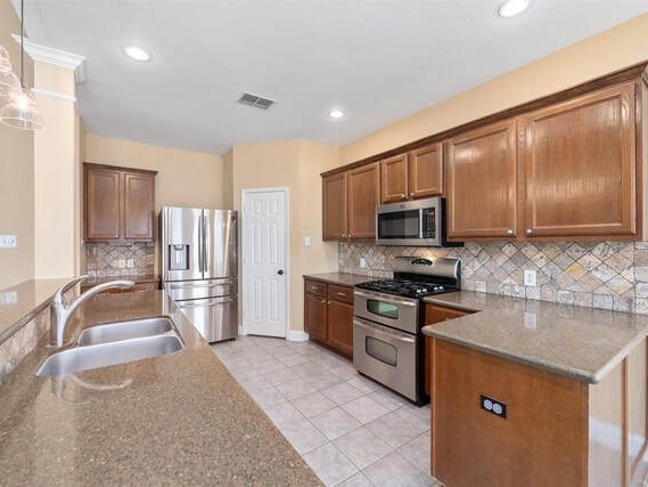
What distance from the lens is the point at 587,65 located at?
212cm

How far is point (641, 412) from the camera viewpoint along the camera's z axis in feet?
5.77

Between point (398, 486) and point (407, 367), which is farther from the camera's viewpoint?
point (407, 367)

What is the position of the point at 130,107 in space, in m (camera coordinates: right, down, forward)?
(-2.01, -1.40, 3.14)

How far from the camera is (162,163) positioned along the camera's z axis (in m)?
4.41

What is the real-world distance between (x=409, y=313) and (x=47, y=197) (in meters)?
2.97

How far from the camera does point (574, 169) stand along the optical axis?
6.14 feet

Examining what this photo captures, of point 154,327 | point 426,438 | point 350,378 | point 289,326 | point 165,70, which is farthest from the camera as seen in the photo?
point 289,326

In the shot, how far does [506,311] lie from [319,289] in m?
2.25

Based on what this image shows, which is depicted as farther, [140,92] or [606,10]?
[140,92]

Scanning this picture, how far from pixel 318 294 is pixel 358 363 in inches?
42.2

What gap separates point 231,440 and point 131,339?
0.97 meters

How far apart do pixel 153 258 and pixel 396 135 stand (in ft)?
11.9

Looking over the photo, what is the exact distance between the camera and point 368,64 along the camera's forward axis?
7.98 ft

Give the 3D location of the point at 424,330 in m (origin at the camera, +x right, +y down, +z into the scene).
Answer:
(0.52, 0.45, 1.61)

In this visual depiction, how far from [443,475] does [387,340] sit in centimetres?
117

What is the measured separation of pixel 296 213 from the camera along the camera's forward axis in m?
4.16

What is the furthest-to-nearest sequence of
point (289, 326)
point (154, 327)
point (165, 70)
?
point (289, 326)
point (165, 70)
point (154, 327)

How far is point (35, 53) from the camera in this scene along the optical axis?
2.23 m

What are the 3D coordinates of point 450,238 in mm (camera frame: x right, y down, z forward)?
(1070, -38, 2600)

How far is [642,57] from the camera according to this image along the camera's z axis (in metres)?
1.90

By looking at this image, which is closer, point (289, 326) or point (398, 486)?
point (398, 486)

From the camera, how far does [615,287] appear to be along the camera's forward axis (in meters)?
1.94
